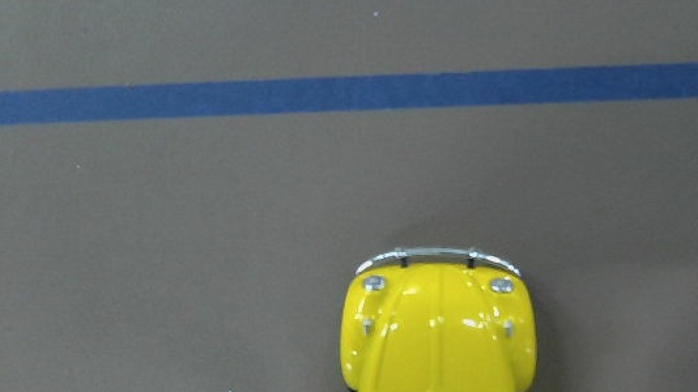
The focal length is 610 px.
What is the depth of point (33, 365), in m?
0.17
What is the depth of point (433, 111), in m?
0.17
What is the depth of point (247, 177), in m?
0.17
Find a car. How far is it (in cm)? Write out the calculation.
Location: (437, 324)
Opposite edges: (341, 363), (535, 363)
Apparent span = 535 - 341 = 194 px
Actual span: about 4.7 cm
Distance from the camera = focal length * actual span / apparent span = 610 * 4.7 / 194 = 14.8 cm
